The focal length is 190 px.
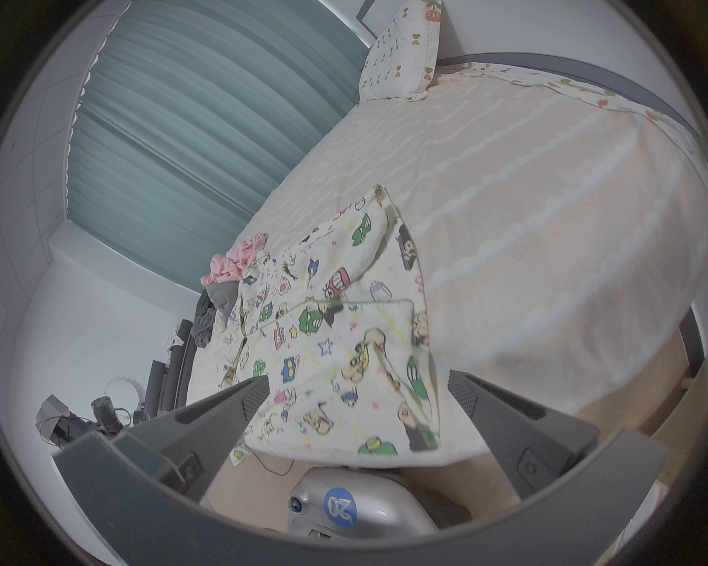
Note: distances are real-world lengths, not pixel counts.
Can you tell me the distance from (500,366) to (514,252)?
0.098 meters

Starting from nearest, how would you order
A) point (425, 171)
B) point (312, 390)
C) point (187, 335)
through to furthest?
point (312, 390) → point (425, 171) → point (187, 335)

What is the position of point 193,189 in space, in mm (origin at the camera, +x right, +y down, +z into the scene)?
(-1459, -852, 1305)

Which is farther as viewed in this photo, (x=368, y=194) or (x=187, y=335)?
(x=187, y=335)

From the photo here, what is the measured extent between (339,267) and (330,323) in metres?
0.083

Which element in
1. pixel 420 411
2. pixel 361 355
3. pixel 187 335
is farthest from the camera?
pixel 187 335

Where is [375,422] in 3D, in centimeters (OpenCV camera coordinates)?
(2.1, 13.1, 15.4)

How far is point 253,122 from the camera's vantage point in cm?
107.1

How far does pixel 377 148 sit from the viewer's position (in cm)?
40.2

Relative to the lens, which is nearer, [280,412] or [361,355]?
[361,355]

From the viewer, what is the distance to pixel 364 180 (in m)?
0.369

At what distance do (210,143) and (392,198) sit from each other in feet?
5.777

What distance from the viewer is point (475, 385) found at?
67mm

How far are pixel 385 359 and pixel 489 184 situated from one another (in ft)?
0.737

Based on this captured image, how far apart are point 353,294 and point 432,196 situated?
165 millimetres

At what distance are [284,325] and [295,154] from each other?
1.561 m

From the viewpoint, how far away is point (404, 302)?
0.191 meters

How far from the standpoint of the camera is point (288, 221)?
596 mm

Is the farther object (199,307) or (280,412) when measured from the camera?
(199,307)

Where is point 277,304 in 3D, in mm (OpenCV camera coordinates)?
(-157, 46, 379)

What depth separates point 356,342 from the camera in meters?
0.194

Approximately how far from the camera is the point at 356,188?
374 millimetres

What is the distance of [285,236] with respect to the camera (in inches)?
21.43
